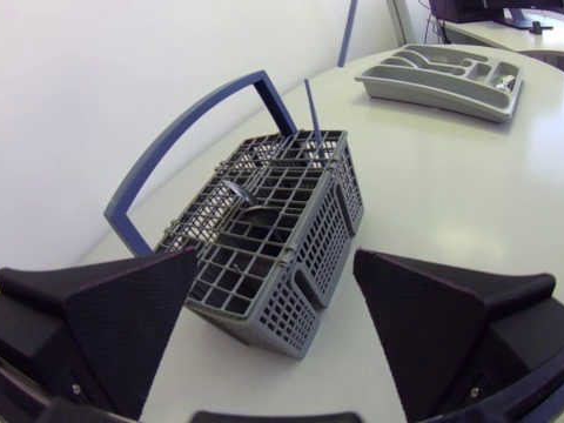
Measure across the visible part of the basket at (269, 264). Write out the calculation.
Physical span ≈ 17.5 cm
Edges: (207, 182), (345, 257)
Apparent span = sqrt((345 - 207)^2 + (257 - 182)^2) = 157 px
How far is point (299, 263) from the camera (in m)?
0.202
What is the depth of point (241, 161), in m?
0.308
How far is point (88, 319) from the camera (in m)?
0.044
